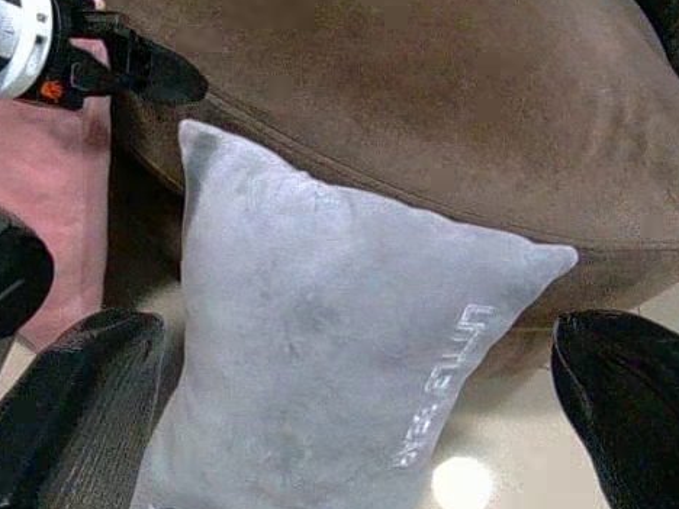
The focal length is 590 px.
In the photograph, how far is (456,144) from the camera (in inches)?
16.37

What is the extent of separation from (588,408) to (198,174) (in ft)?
1.11

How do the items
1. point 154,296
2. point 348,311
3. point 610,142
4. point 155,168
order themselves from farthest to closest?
point 154,296
point 155,168
point 610,142
point 348,311

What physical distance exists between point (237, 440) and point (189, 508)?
99 millimetres

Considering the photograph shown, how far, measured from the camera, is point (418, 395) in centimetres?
40.7

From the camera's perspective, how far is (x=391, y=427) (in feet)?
1.36

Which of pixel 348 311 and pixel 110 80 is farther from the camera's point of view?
pixel 348 311

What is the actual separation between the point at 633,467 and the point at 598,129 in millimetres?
414

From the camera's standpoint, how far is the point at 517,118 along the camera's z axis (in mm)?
431

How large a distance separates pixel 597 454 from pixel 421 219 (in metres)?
0.30

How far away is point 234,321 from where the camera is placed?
39.7cm

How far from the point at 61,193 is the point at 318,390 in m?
0.28

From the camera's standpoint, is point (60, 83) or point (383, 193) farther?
point (383, 193)

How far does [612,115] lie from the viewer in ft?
1.51

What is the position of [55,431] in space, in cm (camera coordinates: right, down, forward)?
(-3.1, 1.9, 6.2)

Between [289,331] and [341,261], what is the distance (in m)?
0.06

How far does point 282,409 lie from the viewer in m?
0.41

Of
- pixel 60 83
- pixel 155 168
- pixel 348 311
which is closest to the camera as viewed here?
pixel 60 83

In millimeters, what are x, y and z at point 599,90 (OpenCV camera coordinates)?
(200, -126, 468)

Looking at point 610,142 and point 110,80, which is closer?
point 110,80

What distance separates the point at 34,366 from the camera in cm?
7.2

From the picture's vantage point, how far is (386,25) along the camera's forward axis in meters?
0.44

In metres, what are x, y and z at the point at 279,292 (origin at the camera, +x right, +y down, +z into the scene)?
(-0.040, 0.025, 0.378)
